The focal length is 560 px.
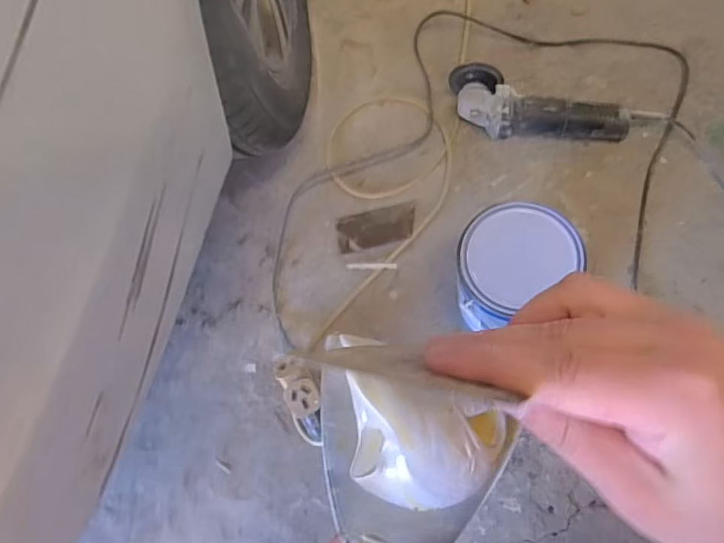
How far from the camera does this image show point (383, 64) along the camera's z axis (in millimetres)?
1033

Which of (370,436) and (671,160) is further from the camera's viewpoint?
(671,160)

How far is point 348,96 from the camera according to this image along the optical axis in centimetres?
100.9

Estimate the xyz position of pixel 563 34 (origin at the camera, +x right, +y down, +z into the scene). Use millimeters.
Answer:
(373, -438, 997)

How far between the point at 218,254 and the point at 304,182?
0.179 m

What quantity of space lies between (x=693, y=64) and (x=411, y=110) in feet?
1.681

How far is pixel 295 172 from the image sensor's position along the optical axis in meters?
0.955

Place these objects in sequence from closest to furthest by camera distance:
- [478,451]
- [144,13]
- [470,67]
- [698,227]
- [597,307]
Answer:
[597,307]
[478,451]
[144,13]
[698,227]
[470,67]

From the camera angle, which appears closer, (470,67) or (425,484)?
(425,484)

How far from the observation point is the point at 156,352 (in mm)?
489

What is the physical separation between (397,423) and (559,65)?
0.914 metres

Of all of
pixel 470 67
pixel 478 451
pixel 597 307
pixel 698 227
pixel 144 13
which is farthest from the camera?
pixel 470 67

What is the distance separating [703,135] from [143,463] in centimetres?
99.3

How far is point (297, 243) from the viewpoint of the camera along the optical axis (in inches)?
35.71

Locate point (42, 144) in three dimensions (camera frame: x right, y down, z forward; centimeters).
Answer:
(-17.8, -7.2, 34.2)

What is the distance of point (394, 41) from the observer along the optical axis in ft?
3.447

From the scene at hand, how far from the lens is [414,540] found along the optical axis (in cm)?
25.4

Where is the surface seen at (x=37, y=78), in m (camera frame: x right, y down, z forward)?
(-0.177, -0.107, 0.334)

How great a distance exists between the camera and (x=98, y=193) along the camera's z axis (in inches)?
15.21

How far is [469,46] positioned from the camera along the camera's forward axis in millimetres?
1010

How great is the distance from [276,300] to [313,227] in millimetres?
129

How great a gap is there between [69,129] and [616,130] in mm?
769
